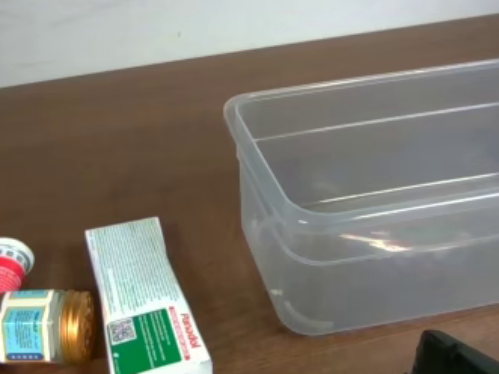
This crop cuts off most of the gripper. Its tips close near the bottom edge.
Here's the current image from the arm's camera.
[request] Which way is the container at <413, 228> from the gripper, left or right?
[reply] right
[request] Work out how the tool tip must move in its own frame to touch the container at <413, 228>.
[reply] right 11.2 centimeters / down 4.8 centimeters / forward 13.0 centimeters
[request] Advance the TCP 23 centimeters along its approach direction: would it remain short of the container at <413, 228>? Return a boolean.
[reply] false
